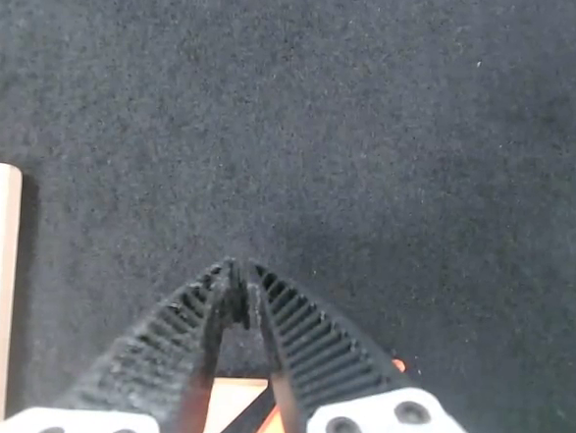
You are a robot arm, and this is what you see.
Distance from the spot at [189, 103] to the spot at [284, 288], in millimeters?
77 mm

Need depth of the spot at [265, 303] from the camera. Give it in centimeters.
10.9 cm

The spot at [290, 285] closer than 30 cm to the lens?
yep

